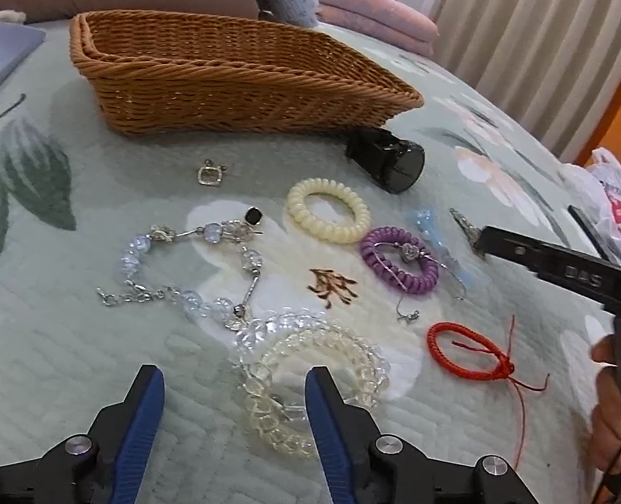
1. distance pixel (x=72, y=167) and pixel (x=183, y=146)
(in millimeters) Digits only.
76
2. Which has the larger depth value, pixel (x=481, y=275) or pixel (x=441, y=5)?
pixel (x=441, y=5)
3. Quick one: depth of pixel (x=71, y=131)? (in millimeters) Digits only.
201
4. Where along the depth axis is pixel (x=44, y=93), counting from the camera? (in millimeters) Digits only.
230
